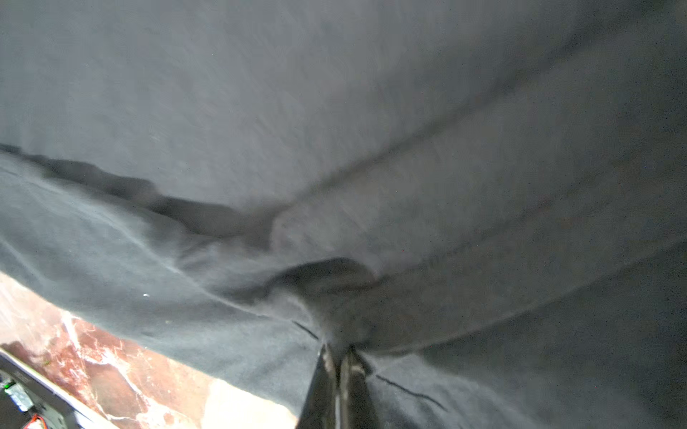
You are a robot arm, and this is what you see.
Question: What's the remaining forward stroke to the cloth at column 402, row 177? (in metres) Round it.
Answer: 0.02

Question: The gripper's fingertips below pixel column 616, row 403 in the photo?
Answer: no

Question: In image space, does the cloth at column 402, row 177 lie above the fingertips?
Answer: yes

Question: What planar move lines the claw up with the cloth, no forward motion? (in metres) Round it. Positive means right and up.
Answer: [0.03, 0.06]

